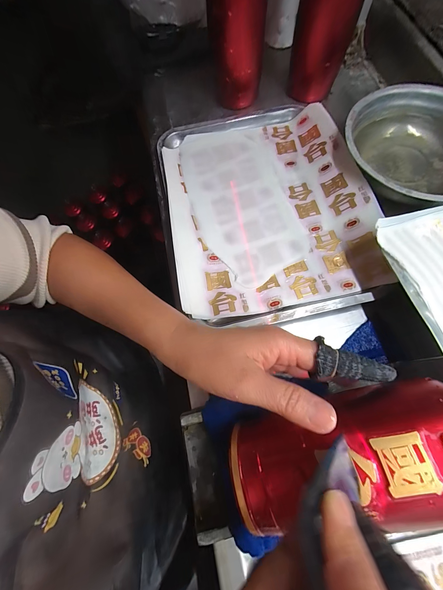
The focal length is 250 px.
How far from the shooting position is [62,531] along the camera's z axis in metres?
0.165

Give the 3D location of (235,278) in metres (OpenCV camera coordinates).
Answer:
(0.018, -0.022, 0.317)

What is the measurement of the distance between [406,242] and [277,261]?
14.1cm

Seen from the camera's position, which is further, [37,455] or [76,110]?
[76,110]

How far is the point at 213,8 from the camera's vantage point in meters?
0.333

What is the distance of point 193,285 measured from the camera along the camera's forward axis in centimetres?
30.8

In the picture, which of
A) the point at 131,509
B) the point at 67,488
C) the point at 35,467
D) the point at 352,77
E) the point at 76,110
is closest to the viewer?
the point at 35,467

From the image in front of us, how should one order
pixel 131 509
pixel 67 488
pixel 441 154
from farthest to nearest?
1. pixel 441 154
2. pixel 131 509
3. pixel 67 488

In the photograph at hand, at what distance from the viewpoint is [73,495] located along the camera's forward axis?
178mm

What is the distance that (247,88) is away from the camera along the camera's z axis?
1.347ft

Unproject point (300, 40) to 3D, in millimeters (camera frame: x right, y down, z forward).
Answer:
(124, -403, 387)

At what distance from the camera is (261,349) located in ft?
0.570

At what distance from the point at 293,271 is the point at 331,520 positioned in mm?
254

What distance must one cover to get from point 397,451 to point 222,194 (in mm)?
343

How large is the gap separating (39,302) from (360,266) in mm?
385

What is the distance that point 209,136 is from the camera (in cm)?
40.2

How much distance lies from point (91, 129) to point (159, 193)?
129.0cm

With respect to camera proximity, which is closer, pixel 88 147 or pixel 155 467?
pixel 155 467

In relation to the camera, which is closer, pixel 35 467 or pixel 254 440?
pixel 35 467

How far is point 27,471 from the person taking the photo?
144mm

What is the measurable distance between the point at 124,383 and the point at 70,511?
144 millimetres

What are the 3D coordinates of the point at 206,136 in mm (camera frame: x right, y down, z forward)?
(-24, -261, 402)

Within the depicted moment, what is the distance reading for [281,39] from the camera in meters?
0.485
